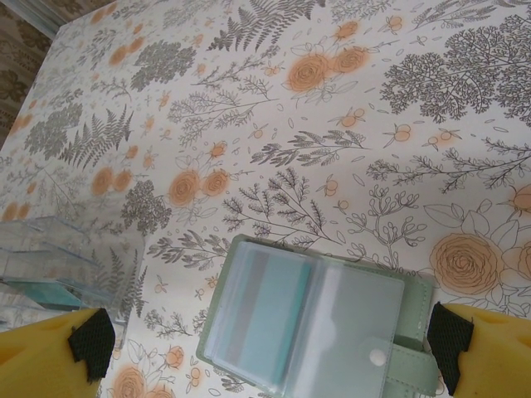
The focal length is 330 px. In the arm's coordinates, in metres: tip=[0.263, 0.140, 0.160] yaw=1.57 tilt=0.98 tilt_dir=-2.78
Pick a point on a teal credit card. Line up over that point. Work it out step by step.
Teal credit card: pixel (261, 311)
Going straight down, the gripper lands at: (371, 338)
Error right in the picture ~ -0.077 m
Error up in the picture ~ 0.022 m
Picture right, in the arm's axes = (cos(yaw), sin(yaw)) = (cos(1.57), sin(1.57)) = (0.001, 1.000)
Picture up, in the arm's axes = (-sin(yaw), cos(yaw)) = (-1.000, 0.001)
Move = error right * picture right + error up * picture up = -0.077 * (0.001, 1.000) + 0.022 * (-1.000, 0.001) = (-0.022, -0.077) m
Goal = tip + move = (0.263, 0.140) + (-0.022, -0.077) = (0.241, 0.063) m
Distance to move = sqrt((-0.022)**2 + (-0.077)**2) = 0.080 m
Lined up before the move (within 0.02 m)? 0.080 >= 0.02, so no
